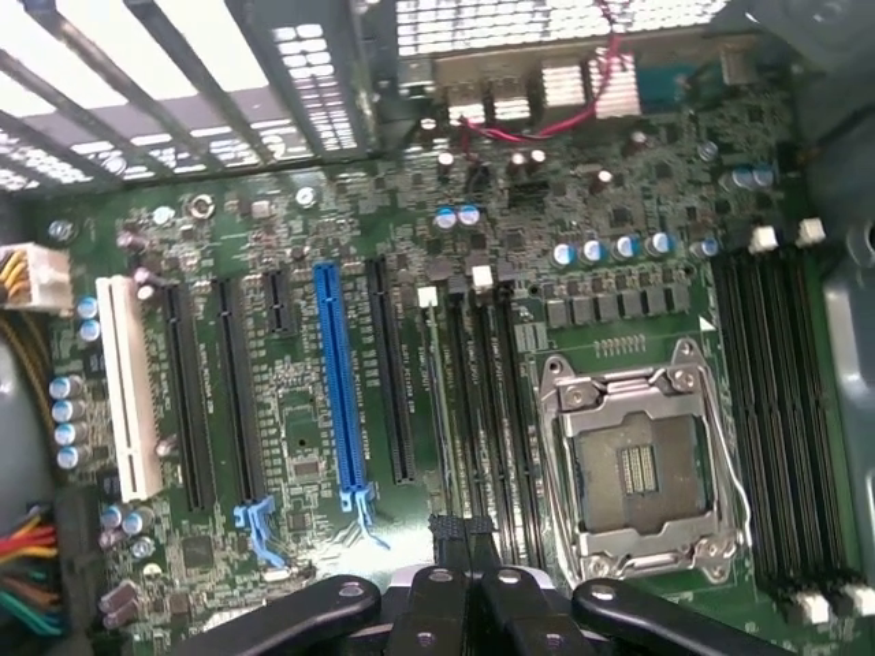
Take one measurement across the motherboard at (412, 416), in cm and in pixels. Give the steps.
True span ~ 31.8 cm
Edge pixels: (59, 459), (830, 366)
Span in pixels = sqrt((830 - 59)**2 + (459 - 366)**2) = 777 px
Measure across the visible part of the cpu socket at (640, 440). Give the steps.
True span ~ 8.3 cm
Edge pixels: (631, 370), (657, 572)
Span in pixels = sqrt((657 - 631)**2 + (572 - 370)**2) = 204 px
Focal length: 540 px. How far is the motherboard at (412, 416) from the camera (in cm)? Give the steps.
Depth = focal length * true span / span in pixels = 540 * 31.8 / 777 = 22.1 cm
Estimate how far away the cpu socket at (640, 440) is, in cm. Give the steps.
Depth = focal length * true span / span in pixels = 540 * 8.3 / 204 = 22.0 cm
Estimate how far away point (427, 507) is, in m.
0.220
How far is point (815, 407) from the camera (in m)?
0.224
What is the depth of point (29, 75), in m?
0.136
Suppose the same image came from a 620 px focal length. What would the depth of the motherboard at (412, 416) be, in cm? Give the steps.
Depth = focal length * true span / span in pixels = 620 * 31.8 / 777 = 25.4 cm
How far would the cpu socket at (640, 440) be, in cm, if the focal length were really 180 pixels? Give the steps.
Depth = focal length * true span / span in pixels = 180 * 8.3 / 204 = 7.3 cm
